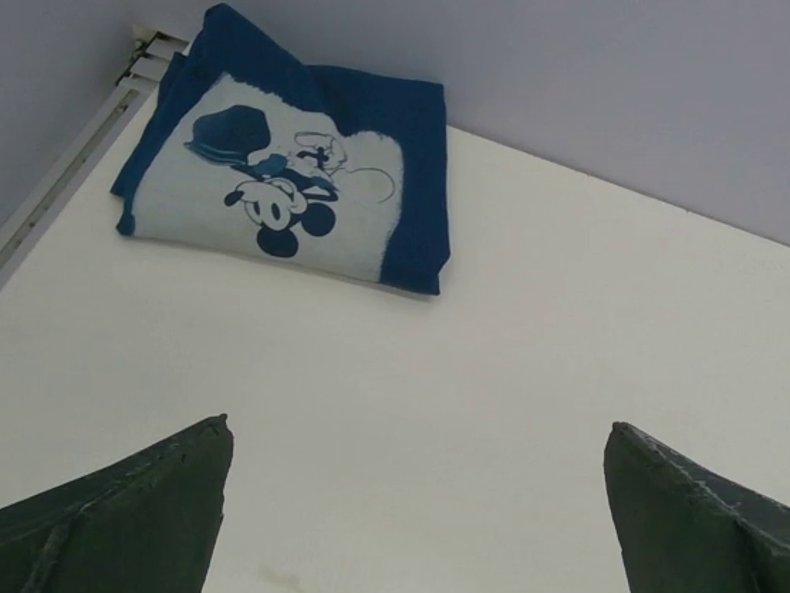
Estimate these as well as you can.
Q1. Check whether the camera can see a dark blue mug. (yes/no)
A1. No.

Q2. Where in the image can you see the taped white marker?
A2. This photo doesn't show any taped white marker.

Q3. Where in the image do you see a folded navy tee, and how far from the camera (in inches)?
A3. (296,187), 17.4 inches

